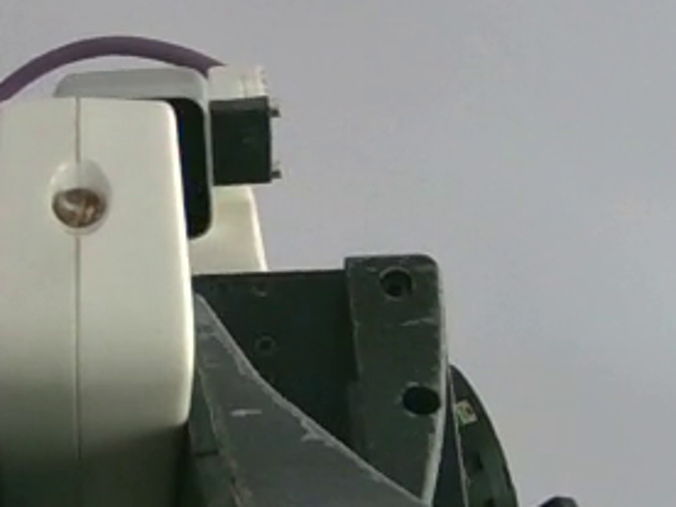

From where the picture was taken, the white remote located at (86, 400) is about 3.9in away.
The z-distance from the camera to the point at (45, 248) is 4.0in.
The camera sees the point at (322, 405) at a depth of 9.8in.
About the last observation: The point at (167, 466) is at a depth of 4.2in.
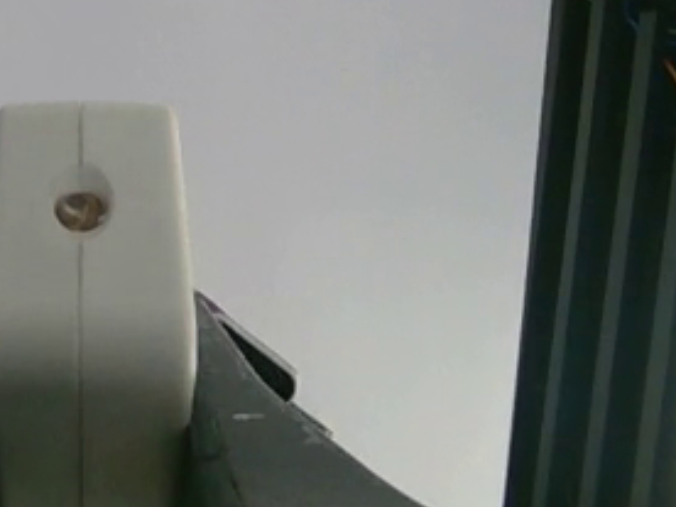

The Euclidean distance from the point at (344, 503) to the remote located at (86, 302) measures 1.3in.
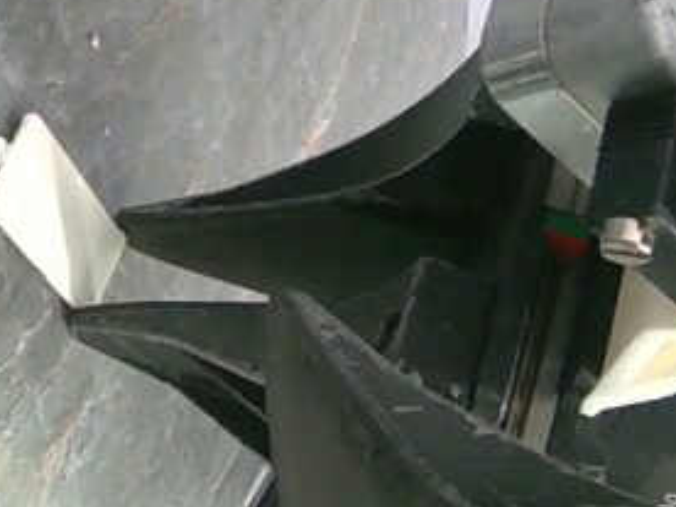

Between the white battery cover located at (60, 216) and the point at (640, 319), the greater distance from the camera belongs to the white battery cover located at (60, 216).
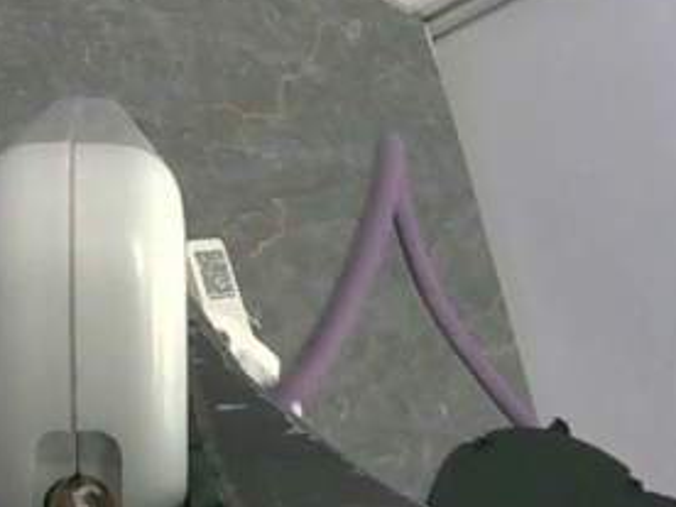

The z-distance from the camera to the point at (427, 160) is 36.4in.
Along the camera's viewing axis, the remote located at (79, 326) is 3.1in out.
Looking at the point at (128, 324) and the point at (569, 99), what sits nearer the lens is the point at (128, 324).
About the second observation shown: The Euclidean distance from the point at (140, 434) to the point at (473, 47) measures 36.2in.
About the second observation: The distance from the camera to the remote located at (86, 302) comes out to 3.9in.
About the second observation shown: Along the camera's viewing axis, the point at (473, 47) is 39.0in out.
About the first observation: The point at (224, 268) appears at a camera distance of 11.2in.
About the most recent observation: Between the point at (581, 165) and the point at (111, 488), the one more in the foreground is the point at (111, 488).
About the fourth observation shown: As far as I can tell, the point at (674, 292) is 36.1in from the camera.
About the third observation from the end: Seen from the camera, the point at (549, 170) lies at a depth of 107.2in.
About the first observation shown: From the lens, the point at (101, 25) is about 30.9in away.
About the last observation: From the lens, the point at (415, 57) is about 38.6in away.
